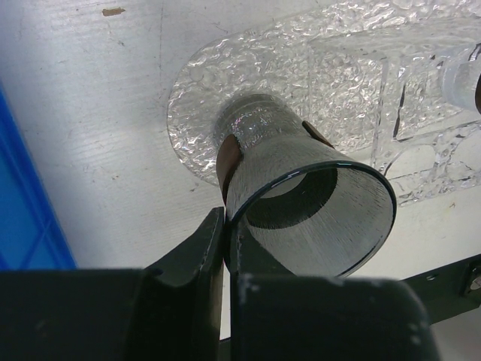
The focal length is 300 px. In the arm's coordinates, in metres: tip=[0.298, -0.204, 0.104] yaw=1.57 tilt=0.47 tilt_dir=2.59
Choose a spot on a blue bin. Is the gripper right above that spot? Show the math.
Blue bin: at (32, 240)
Spot straight below the gripper: (203, 152)
Error right in the picture ≈ -0.118 m
Error up in the picture ≈ -0.035 m
Picture right, in the arm's axes = (cos(yaw), sin(yaw)) = (cos(1.57), sin(1.57)) = (0.001, 1.000)
Picture up, in the arm's axes = (-sin(yaw), cos(yaw)) = (-1.000, 0.001)
Move = error right × picture right + error up × picture up = -0.118 × (0.001, 1.000) + (-0.035) × (-1.000, 0.001) = (0.035, -0.118) m
New position = tip + move = (0.298, -0.204) + (0.035, -0.118) = (0.333, -0.322) m
Distance to move = √(0.035² + (-0.118)²) = 0.123 m
Lined up (within 0.02 m)? 0.123 ≥ 0.02, so no
